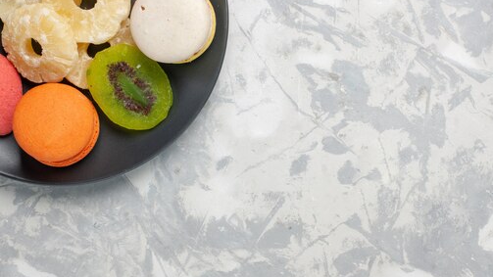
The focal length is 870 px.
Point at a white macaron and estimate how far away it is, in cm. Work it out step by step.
Position in the image: (172, 22)
Opposite edges: (130, 15), (215, 29)
Apparent size = sqrt((215 - 130)^2 + (29 - 15)^2) = 86 px
Actual size ≈ 4.5 cm
Depth = focal length * actual size / apparent size = 870 * 4.5 / 86 = 45.5 cm
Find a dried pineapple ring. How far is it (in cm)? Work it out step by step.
Position in the image: (87, 60)
Opposite edges: (68, 79), (129, 25)
Apparent size = sqrt((129 - 68)^2 + (79 - 25)^2) = 81 px
Actual size ≈ 4.4 cm
Depth = focal length * actual size / apparent size = 870 * 4.4 / 81 = 47.3 cm
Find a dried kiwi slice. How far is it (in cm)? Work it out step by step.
Position in the image: (129, 87)
Opposite edges: (96, 54), (162, 120)
Apparent size = sqrt((162 - 96)^2 + (120 - 54)^2) = 93 px
Actual size ≈ 5.0 cm
Depth = focal length * actual size / apparent size = 870 * 5.0 / 93 = 46.8 cm
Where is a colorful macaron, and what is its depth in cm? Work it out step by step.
Position in the image: (56, 124)
Opposite edges: (17, 106), (95, 143)
Apparent size = sqrt((95 - 17)^2 + (143 - 106)^2) = 86 px
Actual size ≈ 4.5 cm
Depth = focal length * actual size / apparent size = 870 * 4.5 / 86 = 45.5 cm
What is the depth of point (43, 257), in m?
0.496
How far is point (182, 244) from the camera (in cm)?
50.1
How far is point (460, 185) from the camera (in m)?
0.510
